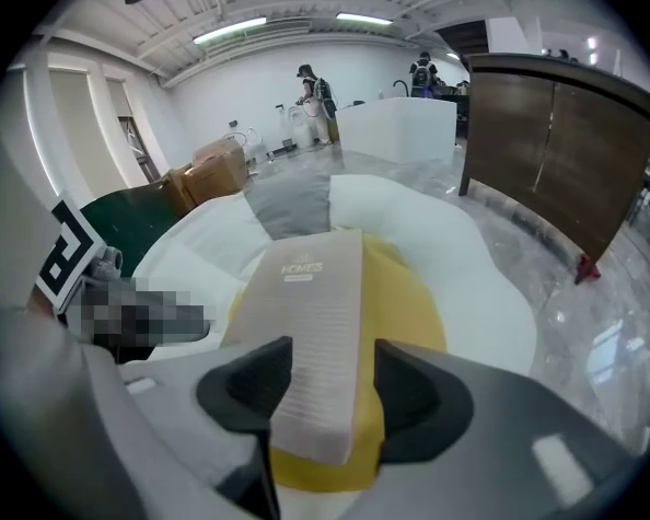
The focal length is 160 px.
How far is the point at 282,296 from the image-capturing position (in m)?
0.15

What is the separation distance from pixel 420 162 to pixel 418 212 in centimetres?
138.4

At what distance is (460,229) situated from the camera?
0.24 meters

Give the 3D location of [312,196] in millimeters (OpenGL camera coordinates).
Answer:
(-34, 169, -424)

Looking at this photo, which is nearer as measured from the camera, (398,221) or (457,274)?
(457,274)

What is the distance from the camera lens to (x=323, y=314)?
13.2cm

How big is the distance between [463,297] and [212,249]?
0.51 meters

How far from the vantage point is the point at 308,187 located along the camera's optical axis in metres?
0.44

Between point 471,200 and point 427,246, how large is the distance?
860 mm

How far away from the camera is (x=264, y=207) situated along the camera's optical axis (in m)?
0.43

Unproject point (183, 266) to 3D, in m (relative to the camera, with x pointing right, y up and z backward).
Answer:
(-0.330, -0.015, -0.320)

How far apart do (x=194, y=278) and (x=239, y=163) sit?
6.772ft

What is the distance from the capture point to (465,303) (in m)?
0.17

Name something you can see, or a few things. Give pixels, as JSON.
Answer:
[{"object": "brown cabinet", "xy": [549, 142]}]

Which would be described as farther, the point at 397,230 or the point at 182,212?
the point at 182,212

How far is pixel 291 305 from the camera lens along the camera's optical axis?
0.466 ft

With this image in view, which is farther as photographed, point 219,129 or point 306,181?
point 219,129

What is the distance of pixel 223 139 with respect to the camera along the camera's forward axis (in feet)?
5.28
